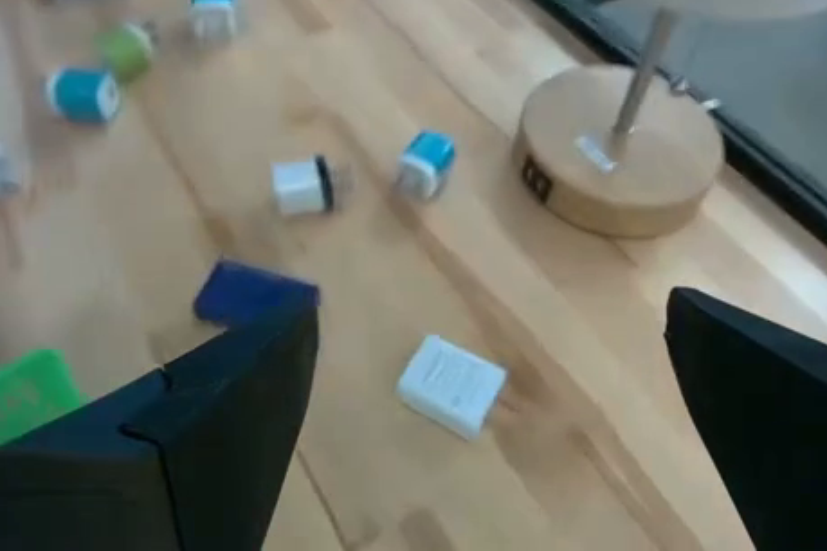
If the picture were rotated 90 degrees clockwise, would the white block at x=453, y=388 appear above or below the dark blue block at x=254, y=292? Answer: below
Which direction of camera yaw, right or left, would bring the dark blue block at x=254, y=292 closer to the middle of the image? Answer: left
